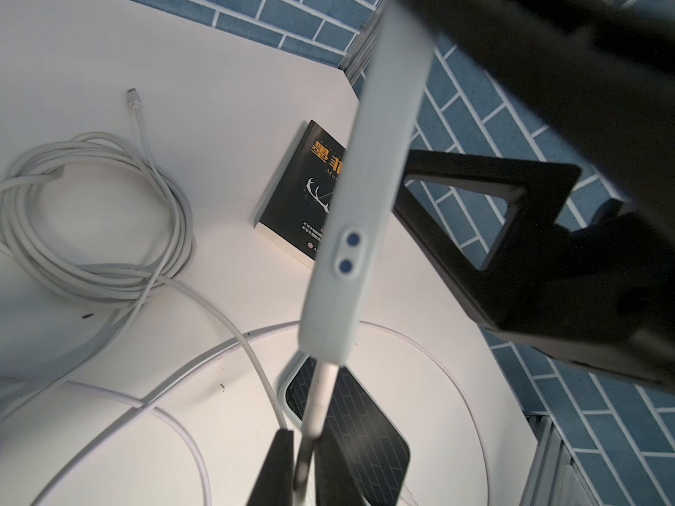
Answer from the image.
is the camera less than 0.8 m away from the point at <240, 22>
Yes.
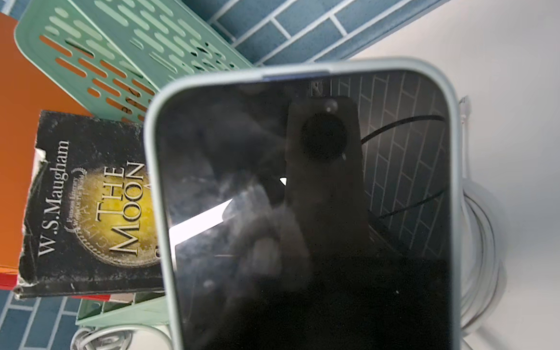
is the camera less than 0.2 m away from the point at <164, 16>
No.
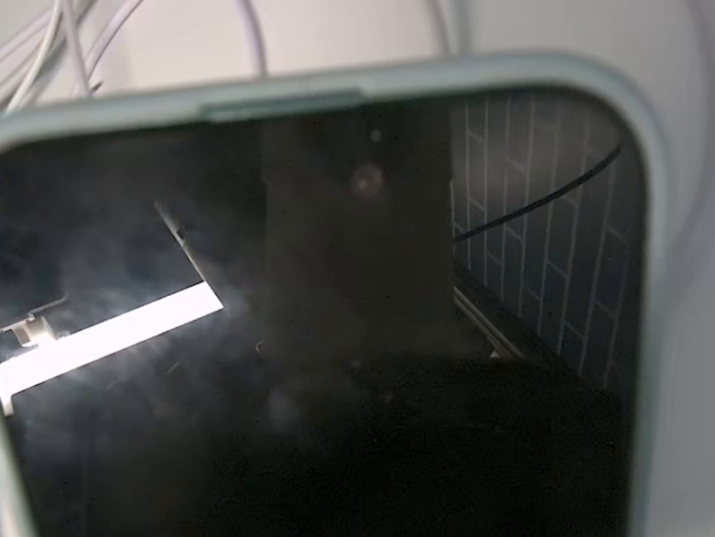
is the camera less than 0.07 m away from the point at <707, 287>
No.
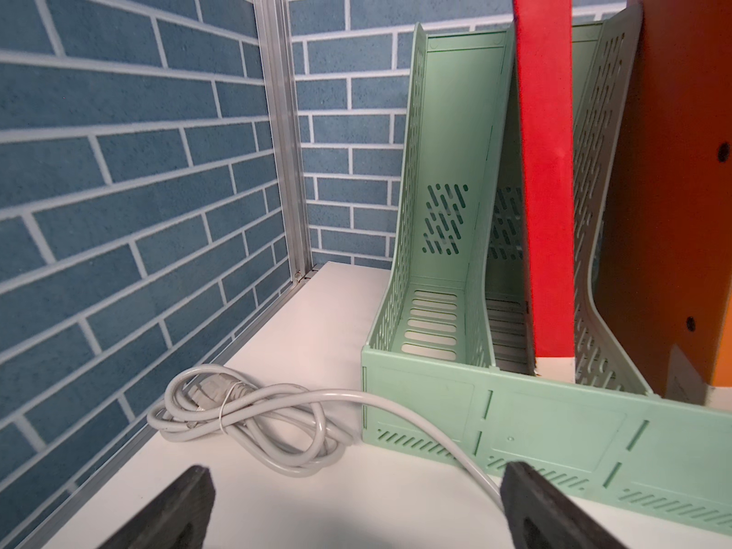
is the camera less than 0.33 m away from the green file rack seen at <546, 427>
Yes.
